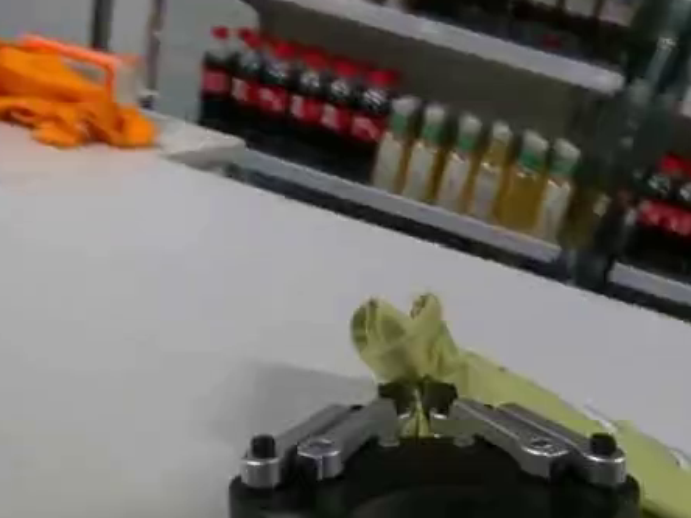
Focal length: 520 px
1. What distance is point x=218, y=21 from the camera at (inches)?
Depth: 56.9 inches.
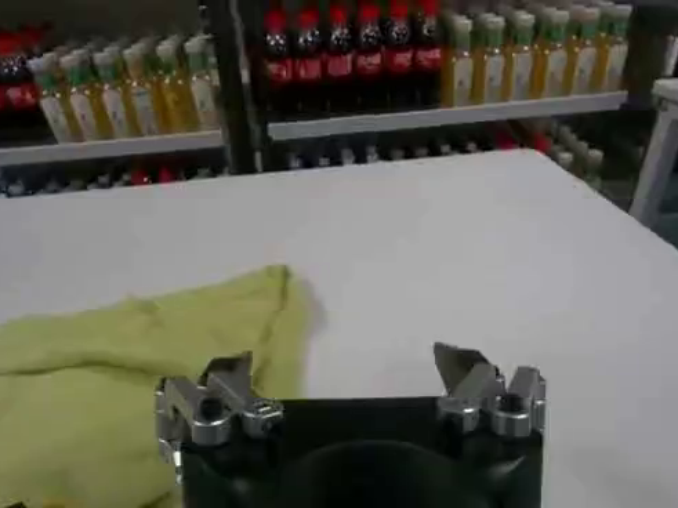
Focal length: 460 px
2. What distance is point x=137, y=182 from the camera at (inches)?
Depth: 48.3 inches.
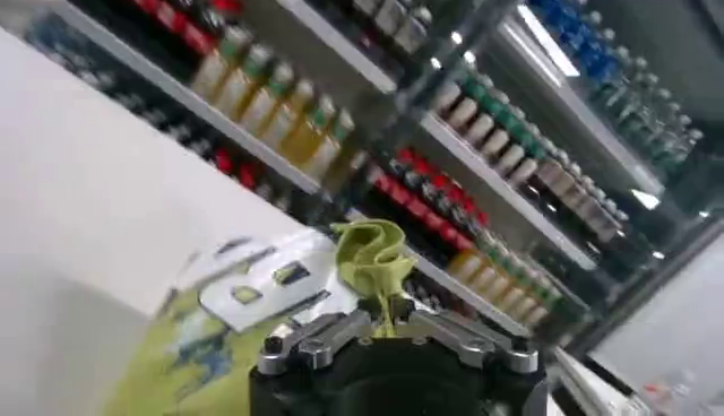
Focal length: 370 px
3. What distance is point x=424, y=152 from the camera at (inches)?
Depth: 55.9 inches.
